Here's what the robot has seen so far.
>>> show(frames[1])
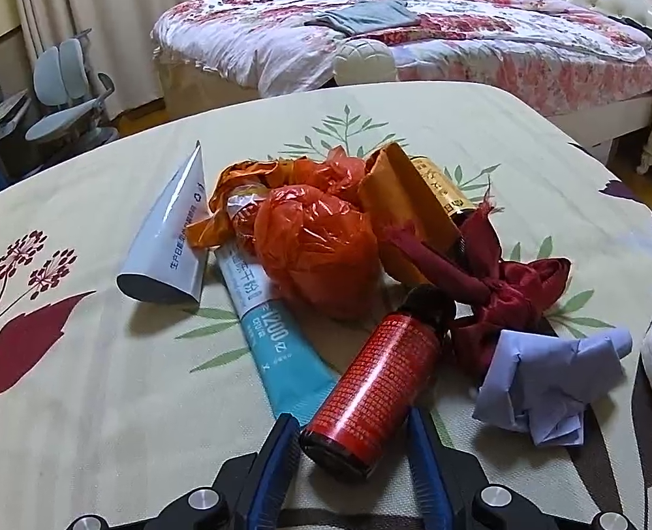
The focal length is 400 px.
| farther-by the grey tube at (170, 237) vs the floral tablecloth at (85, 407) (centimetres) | 3.5 |
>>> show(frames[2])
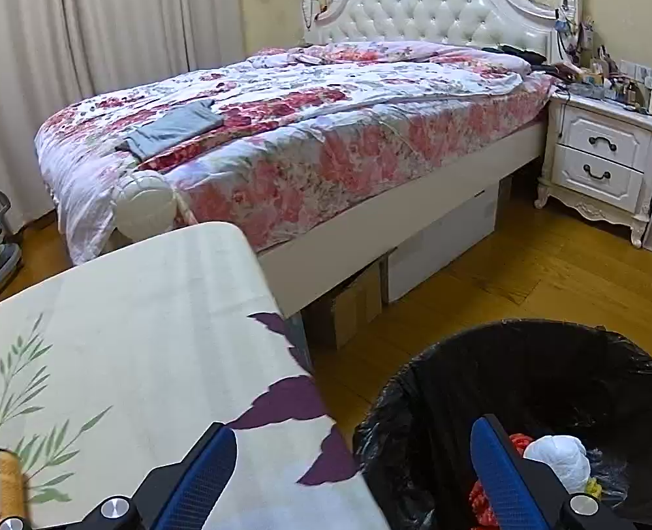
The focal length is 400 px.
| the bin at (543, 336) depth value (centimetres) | 29.2 |
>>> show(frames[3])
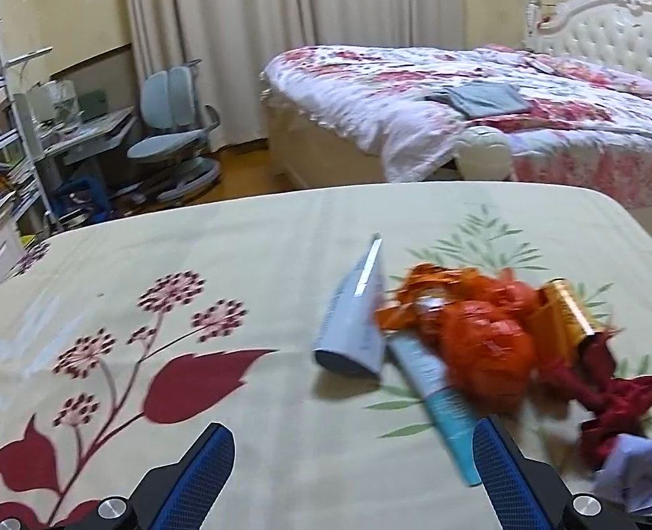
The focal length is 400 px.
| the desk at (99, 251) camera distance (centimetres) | 39.3 |
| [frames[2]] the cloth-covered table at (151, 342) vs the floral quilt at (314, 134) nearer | cloth-covered table |
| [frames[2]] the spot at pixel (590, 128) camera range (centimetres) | 129.6 |
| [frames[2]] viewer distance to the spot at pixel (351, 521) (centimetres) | 13.0 |
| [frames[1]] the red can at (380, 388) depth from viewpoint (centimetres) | 10.9 |
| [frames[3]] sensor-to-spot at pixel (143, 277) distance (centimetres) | 32.8 |
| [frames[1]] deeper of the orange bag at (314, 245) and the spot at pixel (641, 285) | spot at pixel (641, 285) |
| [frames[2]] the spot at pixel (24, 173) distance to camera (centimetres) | 206.7 |
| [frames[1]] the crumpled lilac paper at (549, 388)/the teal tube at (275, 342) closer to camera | crumpled lilac paper |
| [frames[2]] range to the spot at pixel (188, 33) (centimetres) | 252.6 |
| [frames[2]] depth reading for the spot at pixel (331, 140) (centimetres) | 72.6 |
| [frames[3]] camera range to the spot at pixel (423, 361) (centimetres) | 19.4 |
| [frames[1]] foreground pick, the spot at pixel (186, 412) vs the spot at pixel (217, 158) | spot at pixel (186, 412) |
